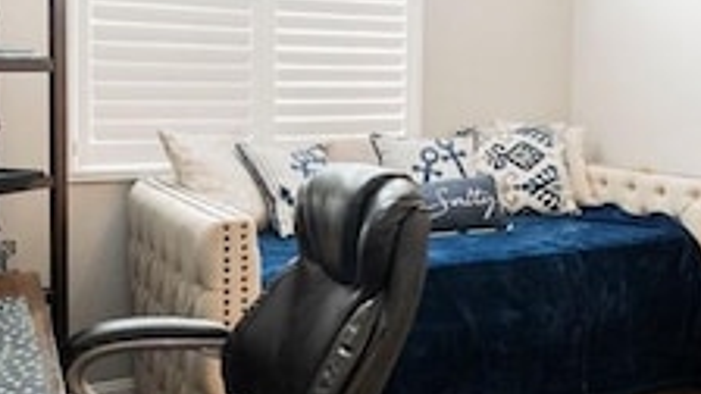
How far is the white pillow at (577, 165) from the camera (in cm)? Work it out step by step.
Opposite edges: (569, 124), (587, 206)
Actual span ≈ 38.0 cm
Apparent span = √((587 − 569)² + (206 − 124)²) = 84 px
Focal length ≈ 830 px
Depth = focal length × actual span / apparent span = 830 × 38.0 / 84 = 375.5 cm
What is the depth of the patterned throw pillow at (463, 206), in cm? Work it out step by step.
Opposite edges: (424, 203), (503, 203)
Actual span ≈ 30.1 cm
Apparent span = 503 − 424 = 79 px
Depth = focal length × actual span / apparent span = 830 × 30.1 / 79 = 316.2 cm
